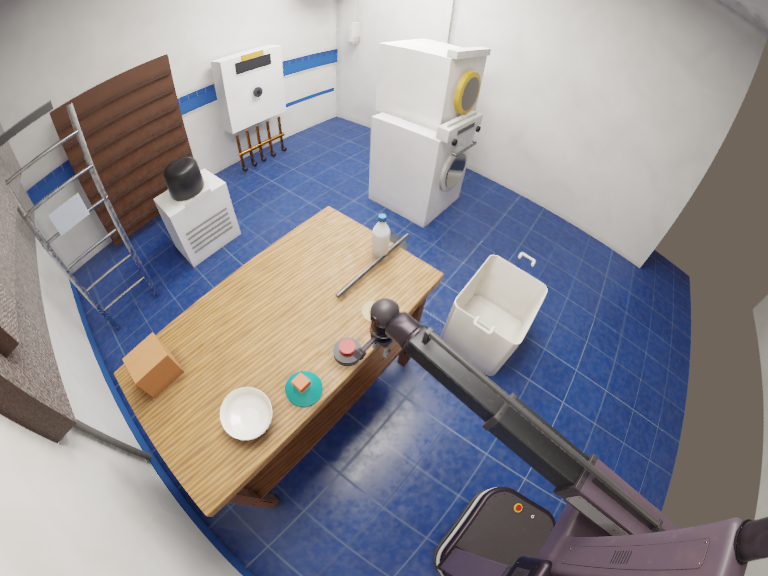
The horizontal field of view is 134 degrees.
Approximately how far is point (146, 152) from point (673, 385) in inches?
198.09

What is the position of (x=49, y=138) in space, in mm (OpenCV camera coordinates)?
(-2788, -1246, 1507)

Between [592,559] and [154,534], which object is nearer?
[592,559]

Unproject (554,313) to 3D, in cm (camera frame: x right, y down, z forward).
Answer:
(134.9, 20.2, 236.3)

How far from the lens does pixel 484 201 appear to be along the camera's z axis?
125.62 inches

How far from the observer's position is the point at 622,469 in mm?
1578

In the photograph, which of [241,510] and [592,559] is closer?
[592,559]

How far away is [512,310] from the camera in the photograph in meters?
2.28

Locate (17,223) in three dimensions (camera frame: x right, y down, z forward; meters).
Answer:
(-2.166, -0.381, 1.038)

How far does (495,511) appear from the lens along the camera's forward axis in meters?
1.27

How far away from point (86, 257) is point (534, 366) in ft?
13.67

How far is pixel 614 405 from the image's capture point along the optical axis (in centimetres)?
187.8

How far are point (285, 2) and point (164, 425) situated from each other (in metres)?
3.97

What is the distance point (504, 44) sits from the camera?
2360mm

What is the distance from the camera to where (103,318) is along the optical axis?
6.686ft

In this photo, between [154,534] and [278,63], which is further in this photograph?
[278,63]

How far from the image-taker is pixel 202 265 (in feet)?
8.03

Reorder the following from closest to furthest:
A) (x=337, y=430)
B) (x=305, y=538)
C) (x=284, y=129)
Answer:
(x=305, y=538) < (x=337, y=430) < (x=284, y=129)

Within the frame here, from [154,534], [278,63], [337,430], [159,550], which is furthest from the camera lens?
[278,63]

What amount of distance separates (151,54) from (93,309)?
2318mm

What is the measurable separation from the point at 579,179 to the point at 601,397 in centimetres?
208.6

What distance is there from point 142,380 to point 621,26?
373.9 centimetres

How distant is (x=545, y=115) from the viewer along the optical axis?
2.59 metres
